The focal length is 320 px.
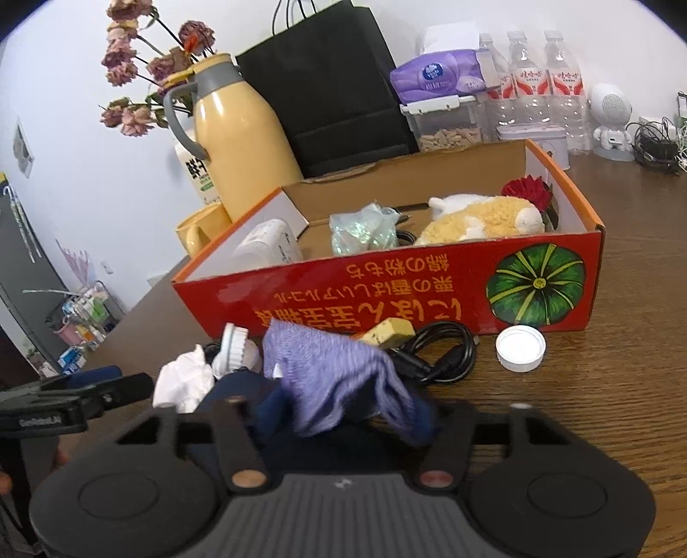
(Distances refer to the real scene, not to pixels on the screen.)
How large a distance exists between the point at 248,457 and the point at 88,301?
1.86 metres

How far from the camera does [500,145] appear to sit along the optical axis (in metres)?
0.29

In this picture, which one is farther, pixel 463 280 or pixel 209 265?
pixel 209 265

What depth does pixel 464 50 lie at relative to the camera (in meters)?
0.29

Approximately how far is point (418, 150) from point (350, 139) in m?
0.11

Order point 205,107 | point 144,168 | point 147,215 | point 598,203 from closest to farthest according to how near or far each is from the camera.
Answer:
point 598,203, point 205,107, point 144,168, point 147,215

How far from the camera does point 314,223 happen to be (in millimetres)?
442

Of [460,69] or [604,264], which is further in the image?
[460,69]

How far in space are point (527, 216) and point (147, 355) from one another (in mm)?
410

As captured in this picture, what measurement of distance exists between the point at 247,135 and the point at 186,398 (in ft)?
1.21

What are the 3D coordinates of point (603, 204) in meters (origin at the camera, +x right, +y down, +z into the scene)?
(0.292, -0.119, 0.257)

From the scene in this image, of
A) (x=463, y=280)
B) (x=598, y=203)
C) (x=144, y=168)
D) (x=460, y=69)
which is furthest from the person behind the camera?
(x=144, y=168)

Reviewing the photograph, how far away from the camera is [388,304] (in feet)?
0.65

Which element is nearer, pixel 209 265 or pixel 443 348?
pixel 443 348

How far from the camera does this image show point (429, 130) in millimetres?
405

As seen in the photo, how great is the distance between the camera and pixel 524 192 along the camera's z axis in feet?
0.74

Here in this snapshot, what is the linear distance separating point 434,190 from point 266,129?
262mm

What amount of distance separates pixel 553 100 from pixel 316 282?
497 mm

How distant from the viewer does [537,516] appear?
0.04 metres

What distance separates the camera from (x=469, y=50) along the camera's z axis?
0.29 m

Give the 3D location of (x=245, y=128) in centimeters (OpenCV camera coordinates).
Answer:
(-14.3, -26.2, 39.2)

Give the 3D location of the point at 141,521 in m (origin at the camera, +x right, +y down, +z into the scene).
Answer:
(-0.035, 0.036, 0.037)

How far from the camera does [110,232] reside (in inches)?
44.19
